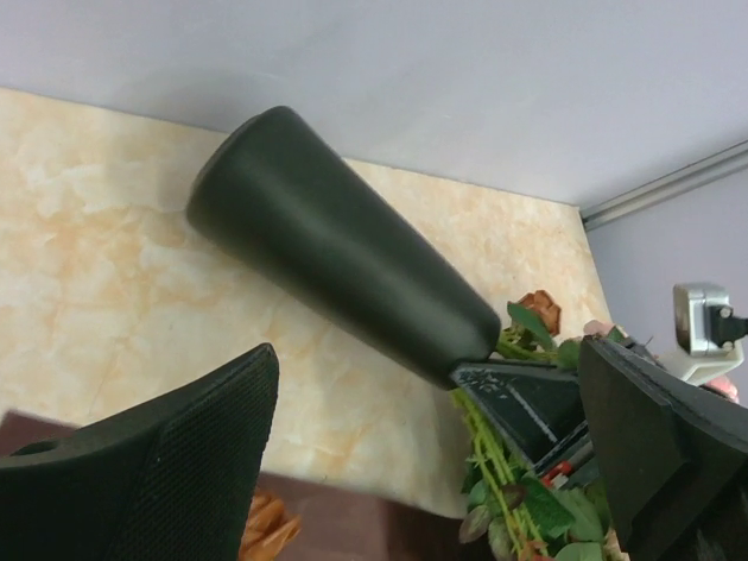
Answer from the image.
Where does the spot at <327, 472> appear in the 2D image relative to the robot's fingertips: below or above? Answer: below
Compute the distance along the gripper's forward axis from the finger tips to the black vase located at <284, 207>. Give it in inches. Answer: 5.8 in
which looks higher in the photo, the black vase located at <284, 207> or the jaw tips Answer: the black vase located at <284, 207>
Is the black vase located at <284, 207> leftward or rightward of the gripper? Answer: left
